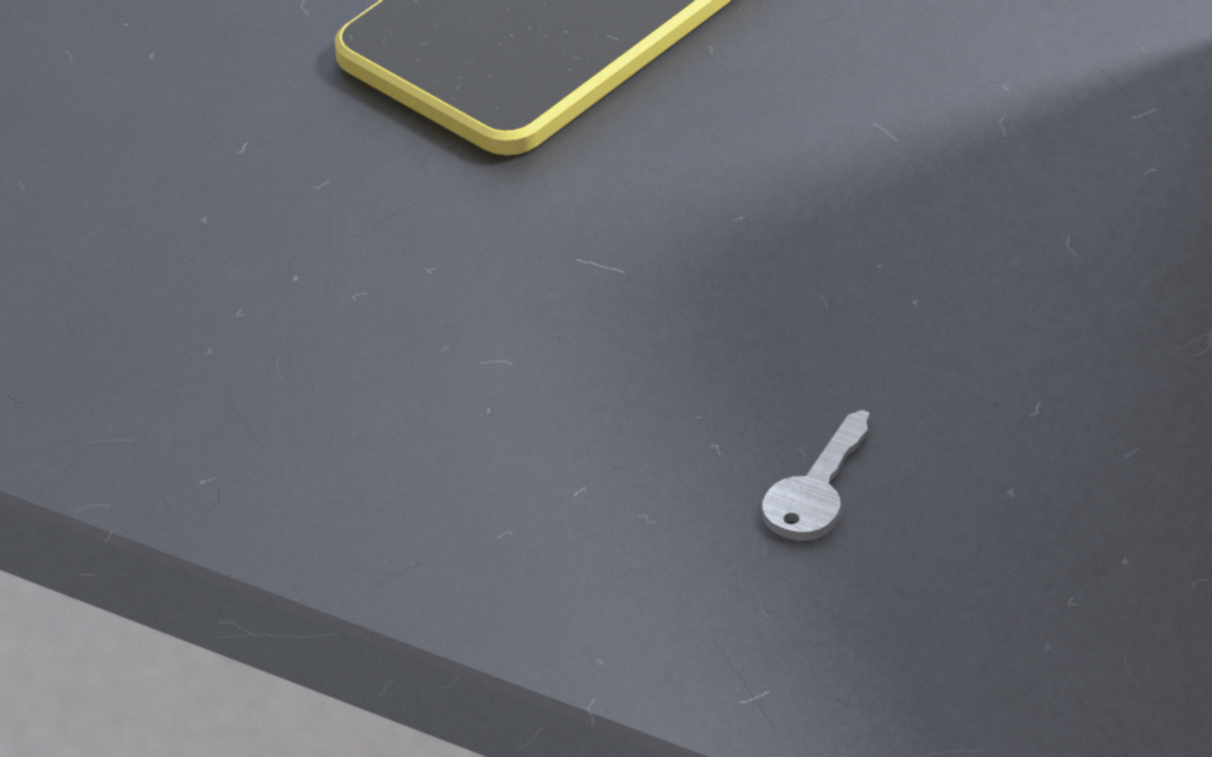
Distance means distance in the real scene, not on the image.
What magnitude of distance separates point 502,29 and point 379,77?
37 millimetres

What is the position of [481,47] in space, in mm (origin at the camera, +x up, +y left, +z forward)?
(89, 34, 1097)

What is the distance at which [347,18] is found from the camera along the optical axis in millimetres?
1121

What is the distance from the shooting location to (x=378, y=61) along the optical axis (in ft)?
3.591

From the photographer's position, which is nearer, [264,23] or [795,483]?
[795,483]

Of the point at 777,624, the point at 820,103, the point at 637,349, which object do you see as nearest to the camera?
the point at 777,624

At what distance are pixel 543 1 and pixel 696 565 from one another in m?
0.209

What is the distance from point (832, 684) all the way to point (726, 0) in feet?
0.821

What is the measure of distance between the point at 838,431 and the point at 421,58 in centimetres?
17.7

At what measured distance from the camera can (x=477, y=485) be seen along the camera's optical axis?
0.988 m

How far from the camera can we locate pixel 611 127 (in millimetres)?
1083

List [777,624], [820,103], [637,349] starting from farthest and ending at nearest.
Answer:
[820,103] > [637,349] > [777,624]

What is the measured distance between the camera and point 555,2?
1.109 m

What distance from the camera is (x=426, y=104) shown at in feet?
3.556

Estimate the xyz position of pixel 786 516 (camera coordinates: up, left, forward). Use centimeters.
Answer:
(-3.3, -4.3, 97.4)

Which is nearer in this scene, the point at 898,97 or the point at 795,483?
the point at 795,483

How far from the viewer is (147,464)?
999mm

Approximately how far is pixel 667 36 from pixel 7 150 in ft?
0.590

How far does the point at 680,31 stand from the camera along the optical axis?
1.105 metres

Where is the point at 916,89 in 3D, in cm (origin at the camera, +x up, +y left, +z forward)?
(7.7, -8.3, 108.9)

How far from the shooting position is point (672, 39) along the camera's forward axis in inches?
43.46

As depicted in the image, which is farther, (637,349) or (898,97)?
(898,97)
